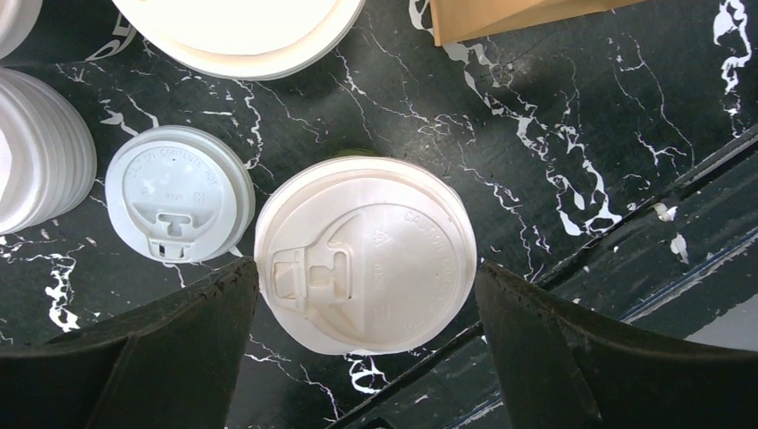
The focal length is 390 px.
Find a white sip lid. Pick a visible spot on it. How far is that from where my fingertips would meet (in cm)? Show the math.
Where the fingertips would meet: at (365, 264), depth ≈ 14.9 cm
White sip lid: at (366, 245), depth ≈ 14.2 cm
Ahead = object depth - fingertip depth = 14.2 - 14.9 = -0.7 cm
Right of the fingertips ≈ 0.0 cm
Down from the fingertips ≈ -0.8 cm
Total distance = √(ahead² + right² + down²) = √((-0.7)² + 0.0² + (-0.8)²) = 1.1 cm
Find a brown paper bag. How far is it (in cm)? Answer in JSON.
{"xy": [467, 20], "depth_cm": 17.4}
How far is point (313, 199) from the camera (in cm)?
13.6
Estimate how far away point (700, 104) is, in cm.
26.3
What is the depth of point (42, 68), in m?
0.22
